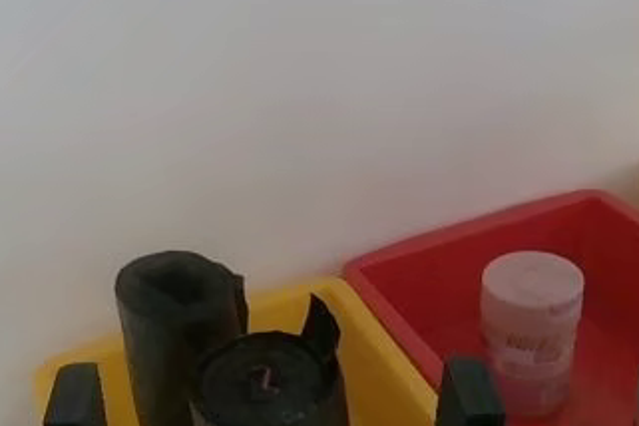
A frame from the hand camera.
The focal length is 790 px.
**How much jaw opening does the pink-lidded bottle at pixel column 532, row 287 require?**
4.5 centimetres

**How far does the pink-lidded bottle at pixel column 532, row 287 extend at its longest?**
8.7 centimetres

